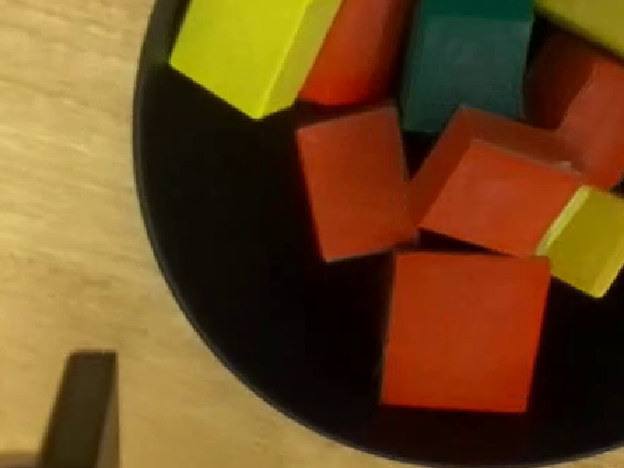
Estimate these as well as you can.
**What's the grasp width for the red block seen at (x=468, y=296)? Answer in inches. Format: JSON**
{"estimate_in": 1.6}

